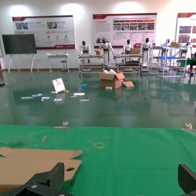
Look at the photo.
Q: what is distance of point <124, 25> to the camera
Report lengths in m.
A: 6.3 meters from the camera.
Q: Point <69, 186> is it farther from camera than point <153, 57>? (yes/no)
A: no
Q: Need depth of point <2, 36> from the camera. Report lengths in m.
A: About 7.0 meters from the camera.
